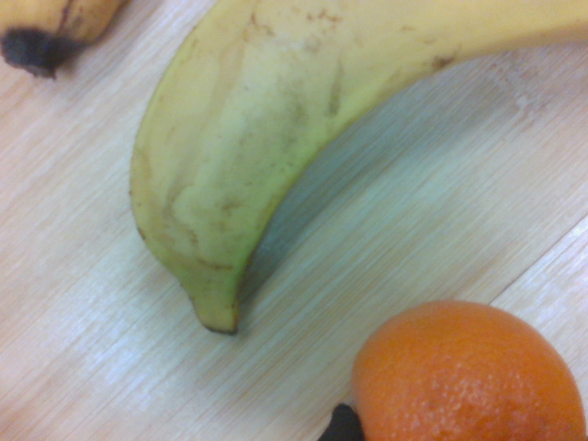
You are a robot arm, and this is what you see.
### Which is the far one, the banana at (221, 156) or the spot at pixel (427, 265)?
the spot at pixel (427, 265)

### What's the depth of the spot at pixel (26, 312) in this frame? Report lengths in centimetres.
14.7 cm

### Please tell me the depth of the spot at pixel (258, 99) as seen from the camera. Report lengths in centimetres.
11.2 cm

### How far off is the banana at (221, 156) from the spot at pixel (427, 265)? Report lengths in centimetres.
6.5 cm

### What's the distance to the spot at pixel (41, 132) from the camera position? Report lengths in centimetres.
14.5 cm

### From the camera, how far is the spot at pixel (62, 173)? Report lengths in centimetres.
14.5 cm

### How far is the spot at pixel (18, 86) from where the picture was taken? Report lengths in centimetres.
14.4 cm

